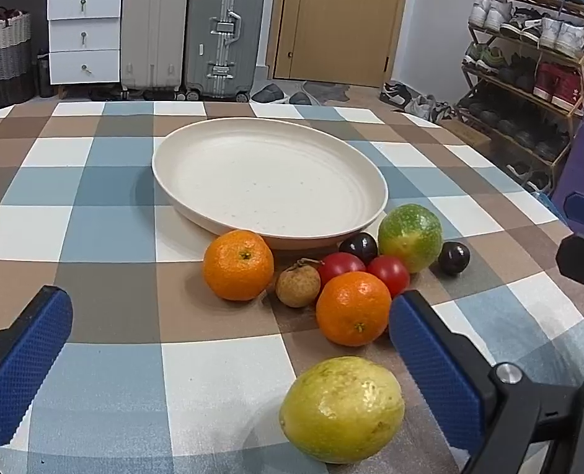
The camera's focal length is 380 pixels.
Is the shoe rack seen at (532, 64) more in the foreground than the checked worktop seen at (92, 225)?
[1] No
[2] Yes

1

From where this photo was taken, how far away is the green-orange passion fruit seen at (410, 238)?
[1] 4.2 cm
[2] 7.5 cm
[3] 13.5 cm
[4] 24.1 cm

4

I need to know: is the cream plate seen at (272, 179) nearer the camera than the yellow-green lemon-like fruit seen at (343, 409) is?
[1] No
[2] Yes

1

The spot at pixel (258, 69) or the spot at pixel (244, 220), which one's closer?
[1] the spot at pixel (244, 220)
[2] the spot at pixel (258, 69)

1

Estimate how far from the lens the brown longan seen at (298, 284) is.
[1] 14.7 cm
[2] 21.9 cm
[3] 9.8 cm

2

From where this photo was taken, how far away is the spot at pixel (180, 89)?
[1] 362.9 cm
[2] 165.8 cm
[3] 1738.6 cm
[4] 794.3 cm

2

